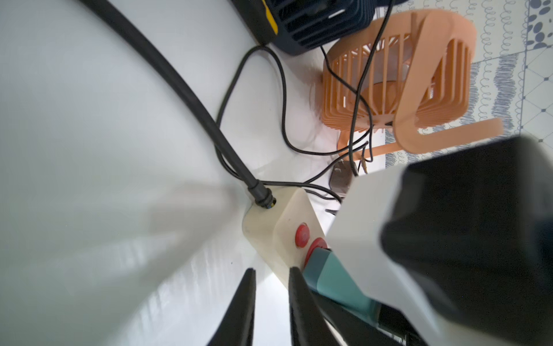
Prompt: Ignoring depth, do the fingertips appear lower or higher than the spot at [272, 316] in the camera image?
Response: Higher.

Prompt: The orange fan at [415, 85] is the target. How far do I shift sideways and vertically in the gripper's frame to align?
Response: 10.1 centimeters to the right; 7.5 centimeters up.

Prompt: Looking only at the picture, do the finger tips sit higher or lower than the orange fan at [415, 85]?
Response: Lower.

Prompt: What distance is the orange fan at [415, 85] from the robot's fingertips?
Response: 15.2 centimeters.

